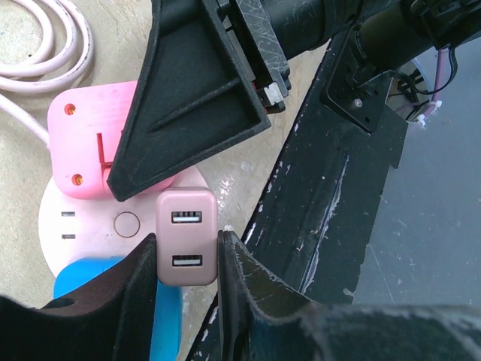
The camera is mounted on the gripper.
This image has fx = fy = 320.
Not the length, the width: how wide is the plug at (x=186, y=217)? Roughly 2.4 centimeters
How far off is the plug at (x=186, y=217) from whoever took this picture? Roughly 13.2 centimeters
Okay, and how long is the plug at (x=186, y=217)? Roughly 4.0 centimeters
